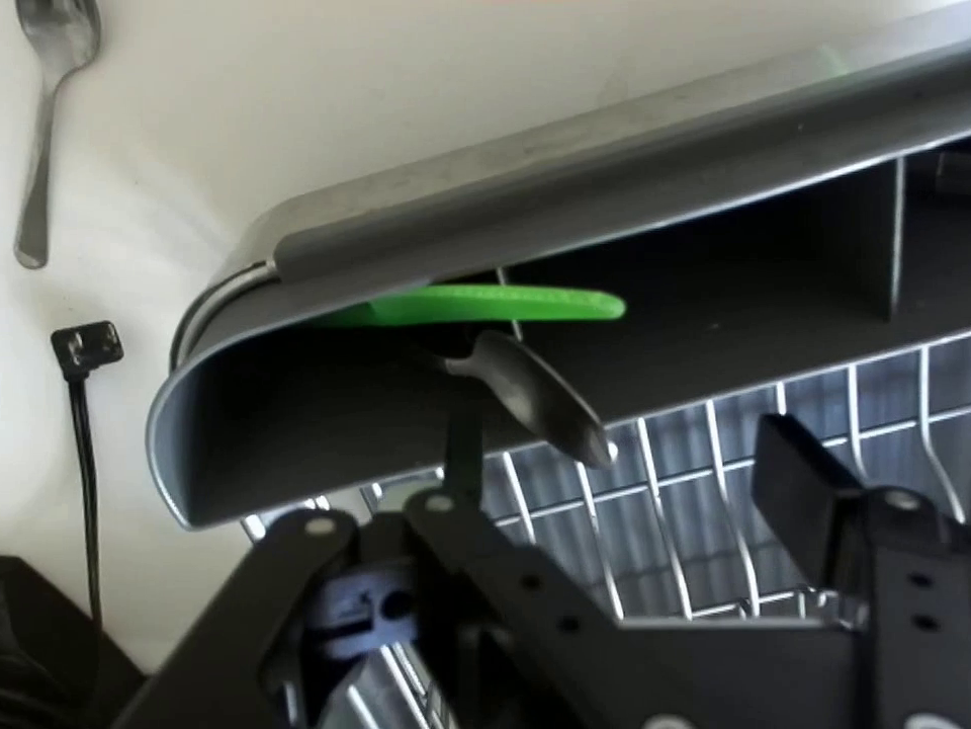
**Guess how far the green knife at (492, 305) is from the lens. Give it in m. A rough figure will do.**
~0.18 metres.

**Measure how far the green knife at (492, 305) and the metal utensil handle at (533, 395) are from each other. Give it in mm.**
~24 millimetres.

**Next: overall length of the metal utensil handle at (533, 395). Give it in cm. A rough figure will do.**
~4 centimetres.

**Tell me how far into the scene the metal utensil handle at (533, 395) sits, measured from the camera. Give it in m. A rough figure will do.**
~0.18 metres.

